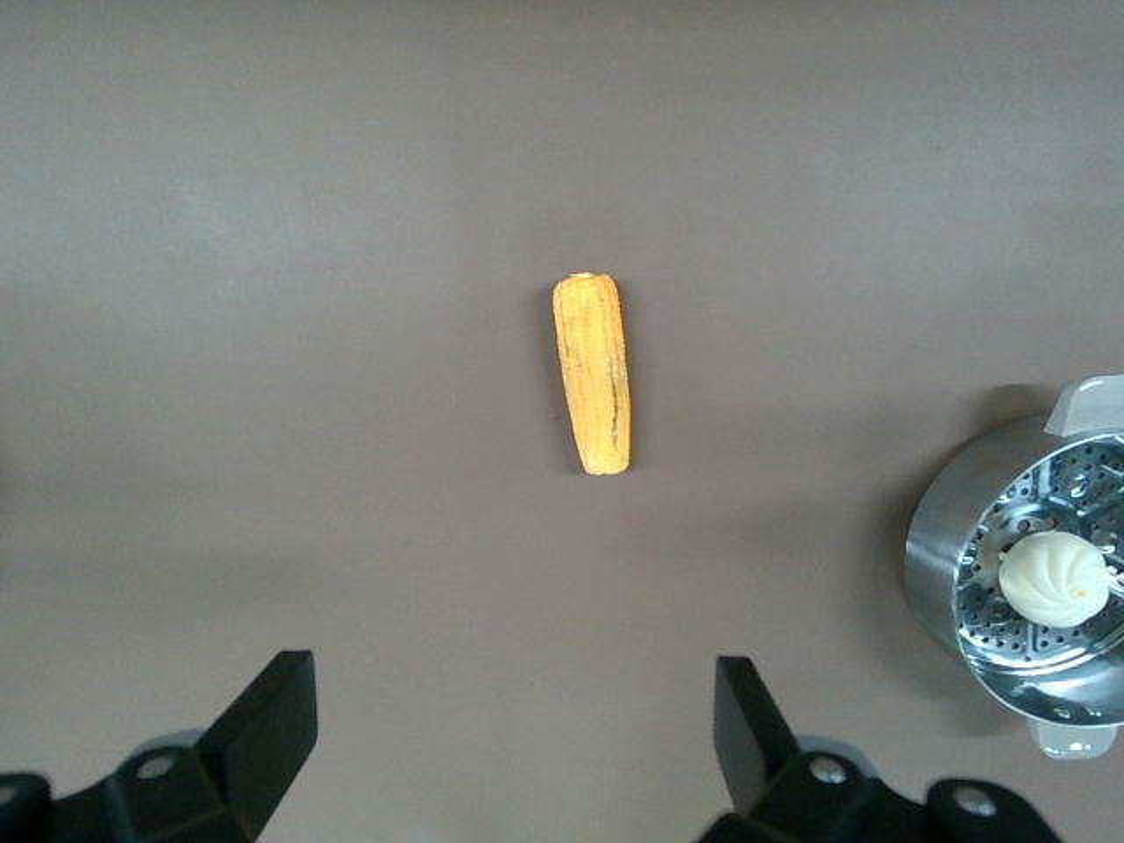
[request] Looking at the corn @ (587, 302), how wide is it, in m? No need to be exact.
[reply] 0.05 metres
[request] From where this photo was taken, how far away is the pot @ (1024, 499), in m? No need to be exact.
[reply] 0.58 metres
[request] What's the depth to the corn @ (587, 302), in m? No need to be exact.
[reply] 0.50 metres
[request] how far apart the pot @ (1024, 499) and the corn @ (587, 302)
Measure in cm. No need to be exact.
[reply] 41 centimetres
